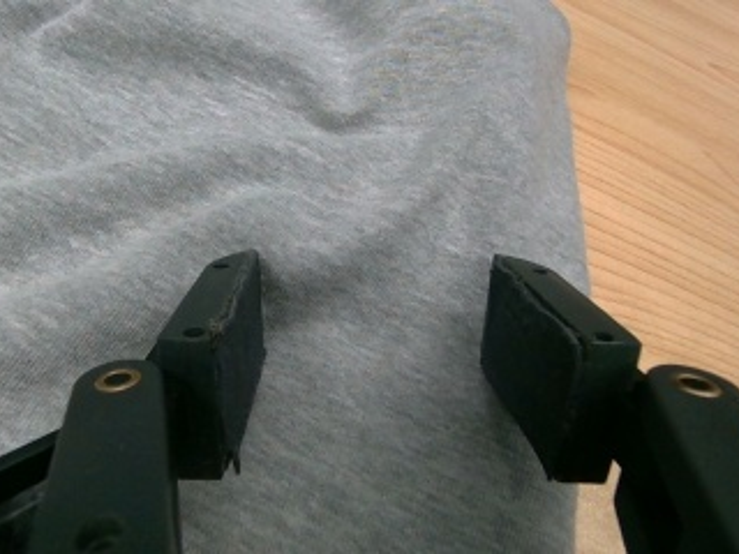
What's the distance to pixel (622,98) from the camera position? 20.4 cm
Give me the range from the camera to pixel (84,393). 6.3 cm
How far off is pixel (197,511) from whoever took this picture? 8.3 cm
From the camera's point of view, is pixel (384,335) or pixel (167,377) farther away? pixel (384,335)
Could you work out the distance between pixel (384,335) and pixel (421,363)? 0.9 cm
